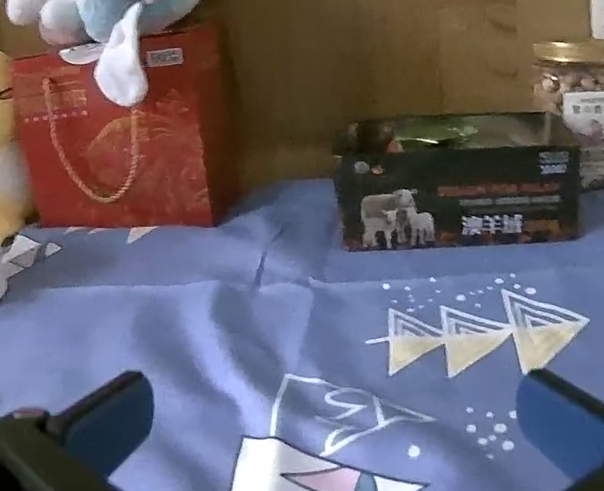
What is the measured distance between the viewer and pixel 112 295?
1.559ft

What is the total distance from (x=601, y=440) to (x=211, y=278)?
15.90 inches

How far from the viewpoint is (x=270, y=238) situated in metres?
0.522

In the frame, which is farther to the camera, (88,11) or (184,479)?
(88,11)

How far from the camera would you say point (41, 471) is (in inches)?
2.98

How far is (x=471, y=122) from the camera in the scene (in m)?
0.555

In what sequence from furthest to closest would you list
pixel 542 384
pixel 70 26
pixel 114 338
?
pixel 70 26 → pixel 114 338 → pixel 542 384

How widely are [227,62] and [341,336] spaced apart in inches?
15.16

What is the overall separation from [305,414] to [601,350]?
18.9 centimetres

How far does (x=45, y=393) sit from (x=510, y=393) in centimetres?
30.6

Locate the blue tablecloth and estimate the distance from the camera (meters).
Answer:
(188, 329), 0.415 meters

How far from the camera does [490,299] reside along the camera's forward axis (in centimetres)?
39.7

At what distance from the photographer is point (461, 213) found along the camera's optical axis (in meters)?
0.464

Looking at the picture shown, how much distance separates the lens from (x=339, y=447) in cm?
29.2

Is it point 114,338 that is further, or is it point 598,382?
point 114,338

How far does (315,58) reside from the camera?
627mm

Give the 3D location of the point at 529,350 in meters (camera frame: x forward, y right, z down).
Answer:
(0.343, 0.143, 0.067)

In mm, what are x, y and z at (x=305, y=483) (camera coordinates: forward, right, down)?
(278, 1, 121)
